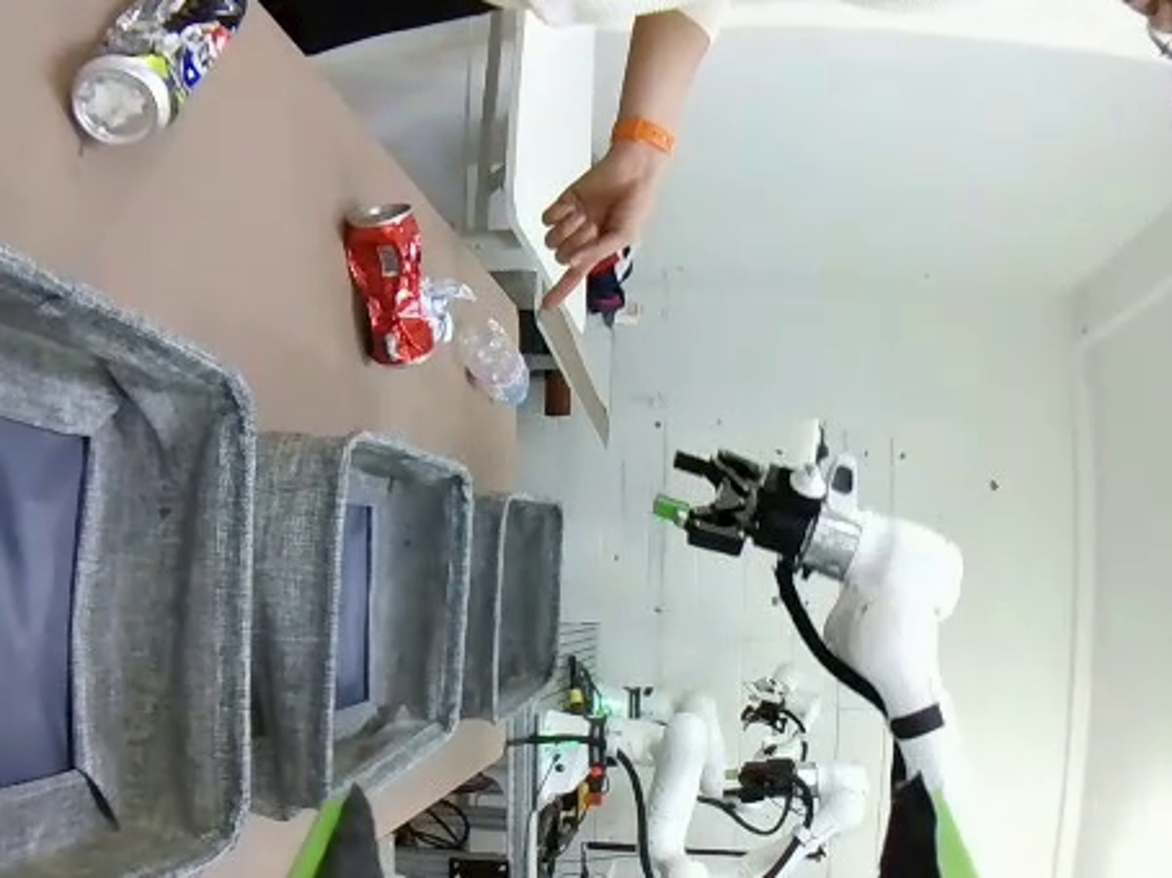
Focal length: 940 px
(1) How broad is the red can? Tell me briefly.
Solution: About 51 mm across.
